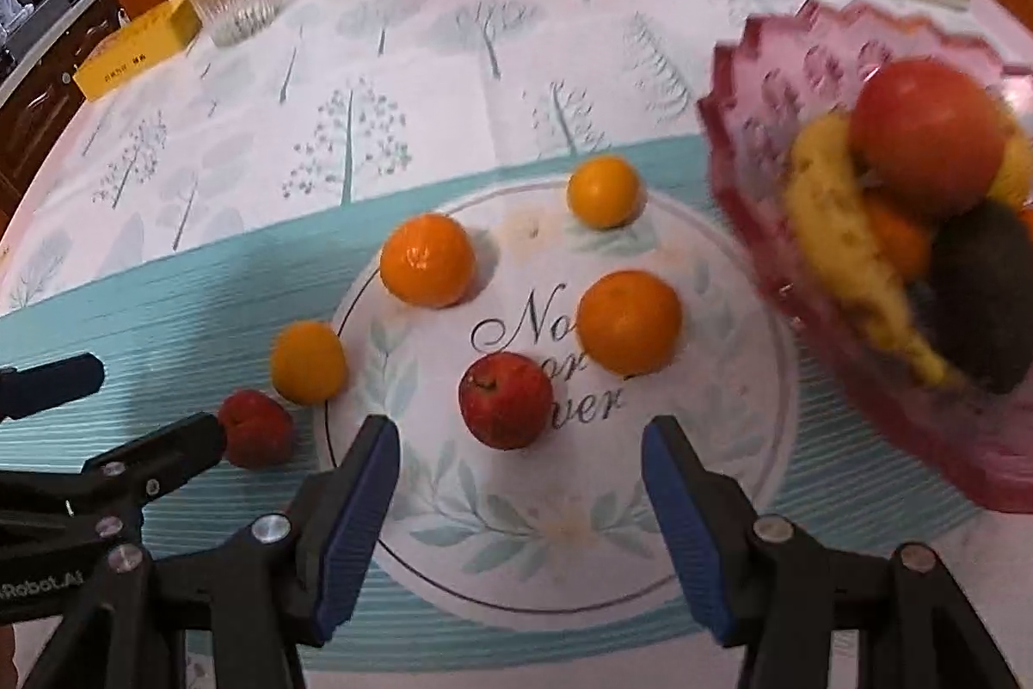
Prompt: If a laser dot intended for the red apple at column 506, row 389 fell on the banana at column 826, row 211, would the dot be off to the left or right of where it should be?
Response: right

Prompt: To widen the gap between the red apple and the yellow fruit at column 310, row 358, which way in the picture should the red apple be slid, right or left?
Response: right

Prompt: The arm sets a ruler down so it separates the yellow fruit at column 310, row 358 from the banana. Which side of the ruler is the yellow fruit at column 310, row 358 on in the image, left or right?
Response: left

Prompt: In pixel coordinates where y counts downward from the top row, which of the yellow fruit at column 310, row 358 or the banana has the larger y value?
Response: the yellow fruit

